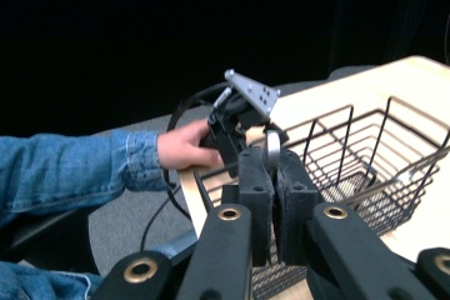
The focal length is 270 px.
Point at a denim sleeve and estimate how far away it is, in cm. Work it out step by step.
Location: (49, 173)
Opposite edges: (58, 135), (72, 208)
Apparent span = √((72 - 58)² + (208 - 135)²) = 74 px
Actual span ≈ 10.4 cm
Depth = focal length × actual span / apparent span = 270 × 10.4 / 74 = 37.9 cm
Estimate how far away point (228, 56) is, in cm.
134.7
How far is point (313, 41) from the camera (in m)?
1.405
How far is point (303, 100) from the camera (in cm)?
52.8
